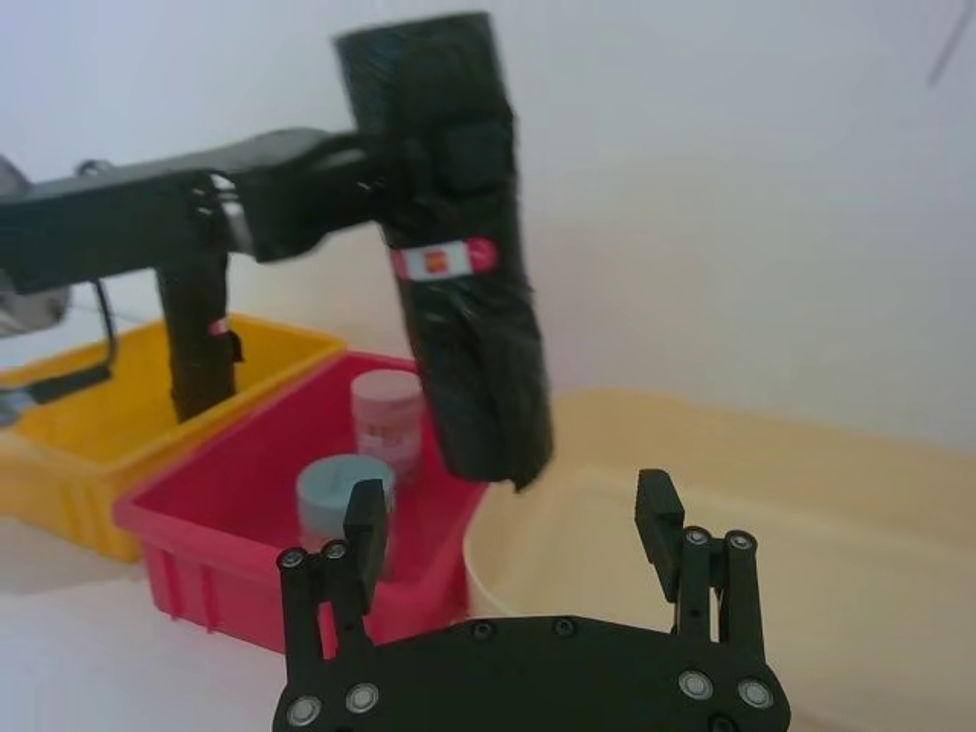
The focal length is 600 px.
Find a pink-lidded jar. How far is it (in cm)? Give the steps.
Location: (388, 395)
Endpoints: (356, 427), (421, 427)
Size in the image = 421 - 356 = 65 px
True size: about 4.5 cm
Distance = focal length * true size / size in the image = 600 * 4.5 / 65 = 41.5 cm
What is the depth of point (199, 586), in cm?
29.8
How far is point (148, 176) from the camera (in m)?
0.167
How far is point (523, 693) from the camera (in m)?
0.101
